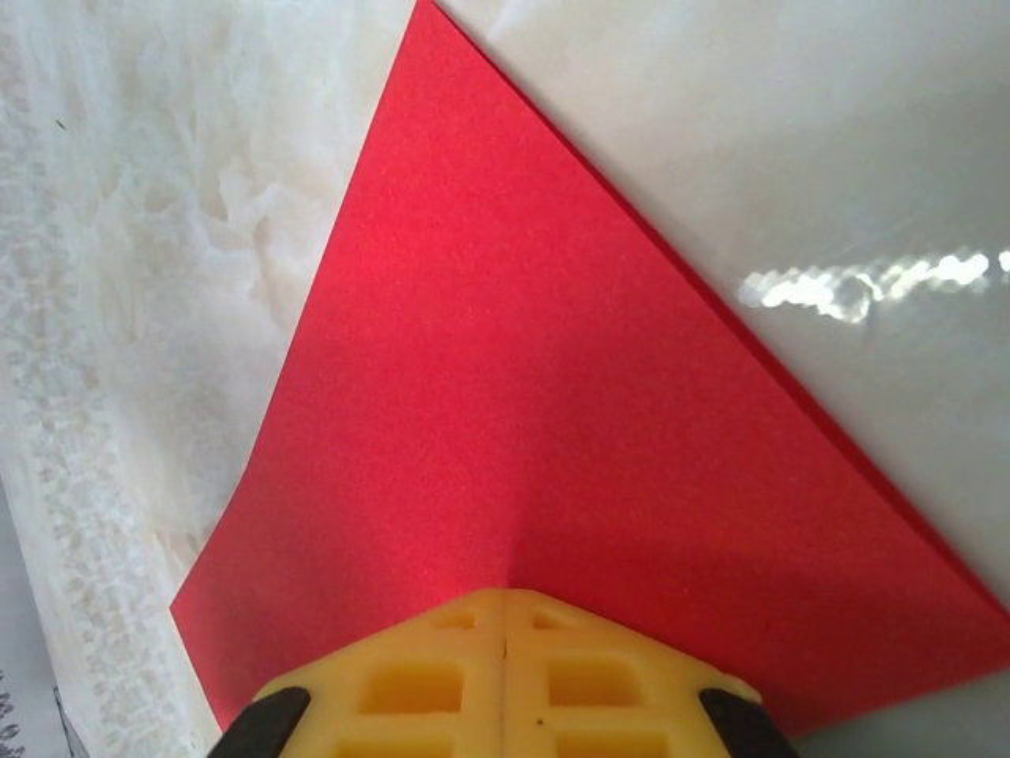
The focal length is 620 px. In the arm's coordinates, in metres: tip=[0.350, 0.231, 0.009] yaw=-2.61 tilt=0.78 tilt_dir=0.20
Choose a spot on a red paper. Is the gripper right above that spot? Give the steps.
Red paper: at (516, 403)
Where the gripper would land: (510, 619)
Gap right in the picture ≈ 0.004 m
Gap up in the picture ≈ 0.035 m
Picture right, in the arm's axes = (cos(yaw), sin(yaw)) = (cos(-2.61), sin(-2.61)) = (-0.862, -0.507)
Picture up, in the arm's axes = (-sin(yaw), cos(yaw)) = (0.507, -0.862)
Move = gap right × picture right + gap up × picture up = 0.004 × (-0.862, -0.507) + 0.035 × (0.507, -0.862) = (0.014, -0.032) m
New position = tip + move = (0.350, 0.231) + (0.014, -0.032) = (0.364, 0.199) m
Length of the move = √(0.014² + (-0.032)²) = 0.035 m
Lined up (within 0.02 m)? 0.035 ≥ 0.02, so no
